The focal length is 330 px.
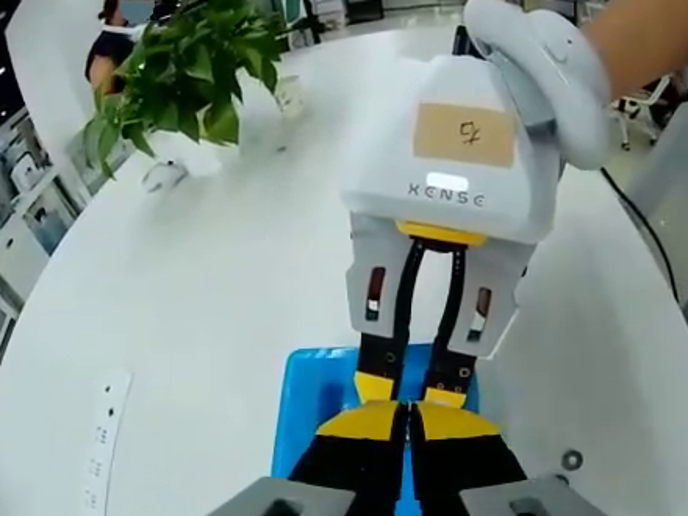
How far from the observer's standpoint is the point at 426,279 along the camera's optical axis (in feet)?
0.969

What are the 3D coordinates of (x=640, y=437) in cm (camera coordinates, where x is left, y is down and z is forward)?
(-20.3, 13.5, 13.7)

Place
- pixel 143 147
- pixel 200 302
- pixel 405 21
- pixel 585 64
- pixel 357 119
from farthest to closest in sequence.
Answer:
pixel 405 21
pixel 357 119
pixel 143 147
pixel 200 302
pixel 585 64

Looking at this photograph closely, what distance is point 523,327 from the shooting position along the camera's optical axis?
0.768ft

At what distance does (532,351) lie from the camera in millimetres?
218

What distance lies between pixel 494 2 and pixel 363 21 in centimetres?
611.2

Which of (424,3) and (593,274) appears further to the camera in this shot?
(424,3)

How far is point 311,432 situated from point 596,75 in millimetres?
250

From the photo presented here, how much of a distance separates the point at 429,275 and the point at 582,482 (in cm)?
22.2

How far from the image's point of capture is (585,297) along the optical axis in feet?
0.753

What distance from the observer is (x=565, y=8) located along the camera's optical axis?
2.863m

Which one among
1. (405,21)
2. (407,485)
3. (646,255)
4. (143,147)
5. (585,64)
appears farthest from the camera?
(405,21)

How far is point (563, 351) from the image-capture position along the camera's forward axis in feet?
0.684

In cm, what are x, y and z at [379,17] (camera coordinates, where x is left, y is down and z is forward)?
(-40.7, -412.7, 459.0)

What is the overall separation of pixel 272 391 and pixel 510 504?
24.1 centimetres

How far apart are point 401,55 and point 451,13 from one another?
495.0 cm

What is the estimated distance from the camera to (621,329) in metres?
0.198

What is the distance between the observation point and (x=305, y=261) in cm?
35.2

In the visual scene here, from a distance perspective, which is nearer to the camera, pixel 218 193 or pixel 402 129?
pixel 402 129

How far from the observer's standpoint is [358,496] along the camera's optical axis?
2.20 inches

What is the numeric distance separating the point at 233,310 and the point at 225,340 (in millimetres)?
36

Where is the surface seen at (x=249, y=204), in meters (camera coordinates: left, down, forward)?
(0.139, -0.077, 0.463)
